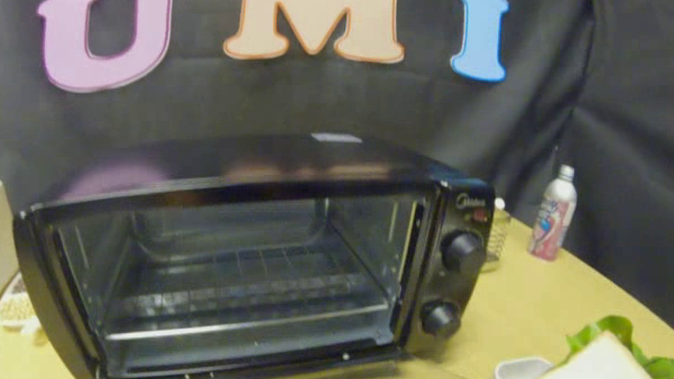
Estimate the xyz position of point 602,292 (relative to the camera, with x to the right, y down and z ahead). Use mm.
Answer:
(448, 154, 474)

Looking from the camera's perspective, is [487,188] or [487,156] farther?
[487,156]

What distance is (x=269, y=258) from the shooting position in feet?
1.309

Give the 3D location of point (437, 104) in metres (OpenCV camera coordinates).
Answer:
(0.220, -0.228, 0.786)

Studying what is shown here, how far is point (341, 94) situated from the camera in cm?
72.0

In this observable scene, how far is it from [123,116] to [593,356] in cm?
79.0

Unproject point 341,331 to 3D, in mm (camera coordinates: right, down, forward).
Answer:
(5, 135, 286)

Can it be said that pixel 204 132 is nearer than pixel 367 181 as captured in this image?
No

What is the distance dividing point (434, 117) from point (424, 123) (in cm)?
3.1

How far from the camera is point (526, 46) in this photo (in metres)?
0.789

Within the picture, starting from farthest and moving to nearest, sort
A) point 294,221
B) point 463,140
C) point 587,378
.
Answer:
point 463,140
point 294,221
point 587,378

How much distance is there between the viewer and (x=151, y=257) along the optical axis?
37.5 centimetres

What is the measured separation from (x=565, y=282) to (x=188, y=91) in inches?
29.50

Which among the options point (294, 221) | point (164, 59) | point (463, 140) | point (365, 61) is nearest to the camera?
point (294, 221)

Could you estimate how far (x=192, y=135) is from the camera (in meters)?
0.659

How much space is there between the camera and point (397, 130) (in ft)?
2.562

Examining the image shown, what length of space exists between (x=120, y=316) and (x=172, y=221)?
0.566 ft

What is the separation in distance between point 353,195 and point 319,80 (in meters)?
0.527

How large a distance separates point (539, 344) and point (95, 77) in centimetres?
84.5

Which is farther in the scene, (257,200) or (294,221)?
(294,221)

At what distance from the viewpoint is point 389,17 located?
26.89 inches

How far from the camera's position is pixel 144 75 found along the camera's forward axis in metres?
0.591

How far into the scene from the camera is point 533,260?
561 mm
